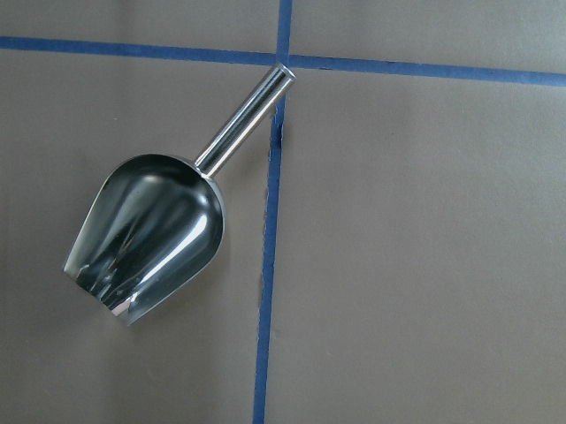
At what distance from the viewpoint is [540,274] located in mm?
348

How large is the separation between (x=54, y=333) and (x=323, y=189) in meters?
0.26

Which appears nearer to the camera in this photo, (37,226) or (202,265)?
(202,265)

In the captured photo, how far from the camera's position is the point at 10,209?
34.0 cm

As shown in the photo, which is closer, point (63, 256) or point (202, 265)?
point (202, 265)

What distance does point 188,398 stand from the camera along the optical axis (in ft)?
1.15

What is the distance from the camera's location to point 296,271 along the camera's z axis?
346mm

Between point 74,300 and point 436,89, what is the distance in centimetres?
35.0

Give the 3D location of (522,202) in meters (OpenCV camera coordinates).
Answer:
(0.201, -0.007, 0.345)

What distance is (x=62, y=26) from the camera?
1.087ft

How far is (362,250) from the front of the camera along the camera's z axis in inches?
13.59

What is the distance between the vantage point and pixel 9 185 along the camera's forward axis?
339mm

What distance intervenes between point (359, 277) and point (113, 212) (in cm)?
20.4

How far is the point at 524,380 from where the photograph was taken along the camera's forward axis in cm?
35.3

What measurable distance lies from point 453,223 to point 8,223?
0.37 metres

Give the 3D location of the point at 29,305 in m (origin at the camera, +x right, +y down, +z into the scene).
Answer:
(-0.215, 0.080, 0.345)

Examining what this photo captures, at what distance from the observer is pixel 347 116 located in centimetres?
33.8

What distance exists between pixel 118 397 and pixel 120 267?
0.12 meters

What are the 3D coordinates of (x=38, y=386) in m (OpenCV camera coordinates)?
(-0.210, 0.151, 0.348)

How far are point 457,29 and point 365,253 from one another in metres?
0.20
